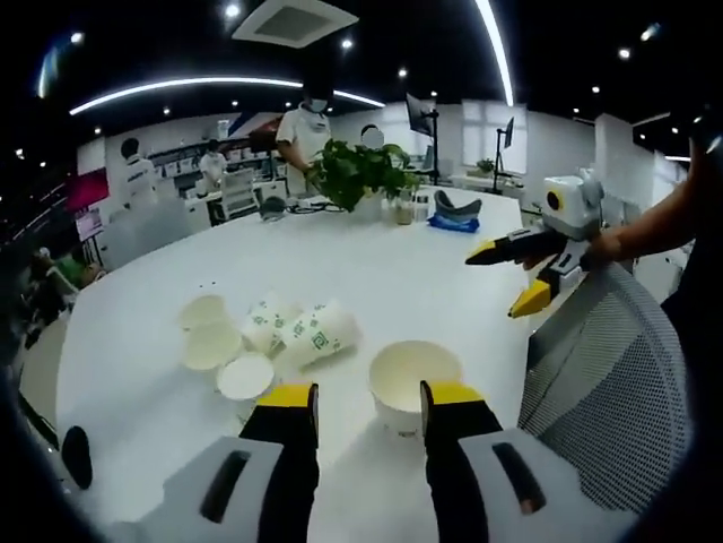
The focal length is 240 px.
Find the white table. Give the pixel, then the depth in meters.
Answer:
[373,266], 0.528 meters

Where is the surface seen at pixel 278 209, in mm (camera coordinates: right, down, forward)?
(-377, -260, 947)

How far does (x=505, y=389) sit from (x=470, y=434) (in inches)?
8.99

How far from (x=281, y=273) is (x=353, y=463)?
419mm

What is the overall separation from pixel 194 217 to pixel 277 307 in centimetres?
268.9

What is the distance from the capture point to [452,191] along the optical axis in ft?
5.231

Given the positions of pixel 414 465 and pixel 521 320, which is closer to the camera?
pixel 414 465

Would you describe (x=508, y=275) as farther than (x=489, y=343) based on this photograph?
Yes

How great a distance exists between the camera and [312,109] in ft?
4.625

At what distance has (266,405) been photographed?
0.081 m

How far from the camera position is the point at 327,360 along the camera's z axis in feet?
0.943

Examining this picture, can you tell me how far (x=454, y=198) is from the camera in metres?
1.355

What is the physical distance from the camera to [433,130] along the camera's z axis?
2001 mm

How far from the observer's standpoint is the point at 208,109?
340.6 centimetres

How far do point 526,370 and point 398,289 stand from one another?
27.2 cm

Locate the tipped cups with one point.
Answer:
(271, 336)

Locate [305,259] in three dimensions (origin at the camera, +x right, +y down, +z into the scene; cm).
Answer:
(-15.0, -2.8, 57.0)

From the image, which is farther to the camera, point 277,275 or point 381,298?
point 277,275

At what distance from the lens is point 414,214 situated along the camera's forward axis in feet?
2.776

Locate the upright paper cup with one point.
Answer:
(415, 385)
